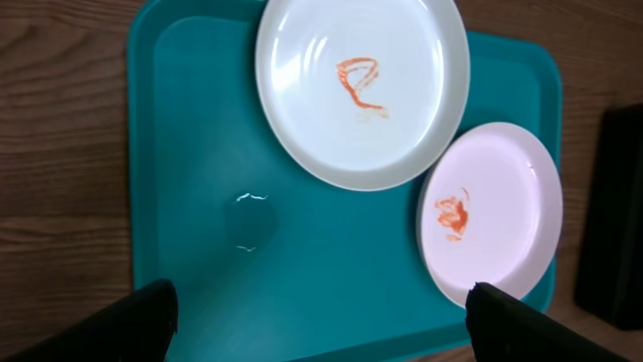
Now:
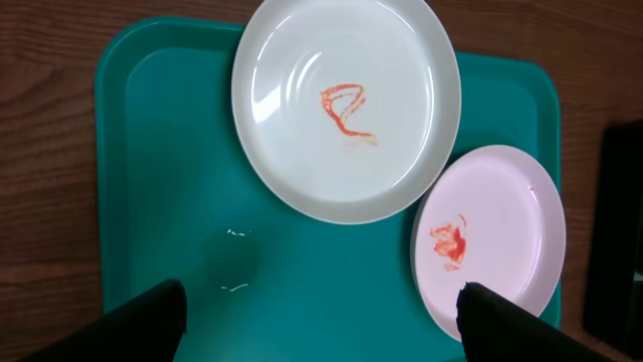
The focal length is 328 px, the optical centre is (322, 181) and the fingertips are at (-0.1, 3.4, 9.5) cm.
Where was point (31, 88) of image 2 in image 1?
[66, 50]
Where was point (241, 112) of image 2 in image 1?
[263, 80]
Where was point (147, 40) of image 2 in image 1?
[175, 8]
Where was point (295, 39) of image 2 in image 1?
[314, 13]
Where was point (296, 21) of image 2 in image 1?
out of view
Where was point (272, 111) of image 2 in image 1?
[291, 81]
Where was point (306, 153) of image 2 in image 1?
[322, 122]
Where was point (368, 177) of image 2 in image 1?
[379, 147]
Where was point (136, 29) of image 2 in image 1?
out of view
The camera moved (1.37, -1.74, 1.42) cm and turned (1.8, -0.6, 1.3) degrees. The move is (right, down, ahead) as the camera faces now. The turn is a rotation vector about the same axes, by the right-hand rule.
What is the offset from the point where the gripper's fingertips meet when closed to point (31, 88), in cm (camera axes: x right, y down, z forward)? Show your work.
In image 1: (66, 50)
Lens distortion: small
With the camera's turn undone = (66, 50) rotated by (-1.8, 0.6, -1.3) degrees = (72, 68)
Shift in x = 72 - 31 = 41 px
Pixels from centre = 72 - 322 = -250 px
Depth = (focal length * move right - pixels from centre * move ahead) / shift = (328 * 1.37 - (-250) * 1.42) / 41 = (449.36 - (-355)) / 41 = 804.36 / 41 = 19.6 cm
Right of the camera ~ -17.6 cm
Down from the camera ~ -5.6 cm
From the fingertips = (right, down, depth) - fingertips = (-17.6, -5.6, 19.6) - (-0.1, 3.4, 9.5) = (-17.5, -9.0, 10.1) cm
Is that point where the fingertips would close? no
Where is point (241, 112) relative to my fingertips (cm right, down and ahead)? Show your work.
In image 1: (263, 80)
Lens distortion: small
With the camera's turn undone = (263, 80) rotated by (-1.8, 0.6, -1.3) degrees = (265, 93)
Shift in x = 265 - 241 = 24 px
Pixels from centre = 265 - 322 = -57 px
Depth = (focal length * move right - pixels from centre * move ahead) / shift = (328 * 1.37 - (-57) * 1.42) / 24 = (449.36 - (-80.94)) / 24 = 530.3 / 24 = 22.1 cm
Right of the camera = (x - centre x) * depth / focal length = (241 - 322) * 22.1 / 328 = -5.5 cm
Down from the camera = (y - centre y) * depth / focal length = (112 - 181) * 22.1 / 328 = -4.6 cm
From the fingertips = (right, down, depth) - fingertips = (-5.5, -4.6, 22.1) - (-0.1, 3.4, 9.5) = (-5.4, -8.0, 12.6) cm
Is that point where the fingertips would close? no
